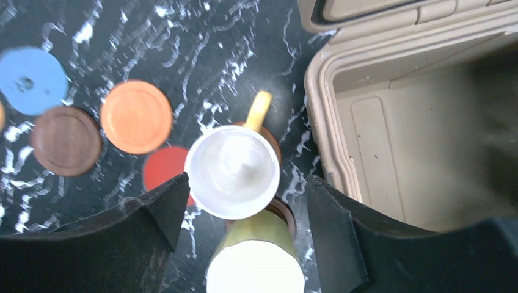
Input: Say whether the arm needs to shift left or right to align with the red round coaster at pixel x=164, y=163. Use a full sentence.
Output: The red round coaster is positioned to the gripper's left.
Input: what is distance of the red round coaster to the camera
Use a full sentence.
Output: The red round coaster lies at roughly 13.2 in from the camera.
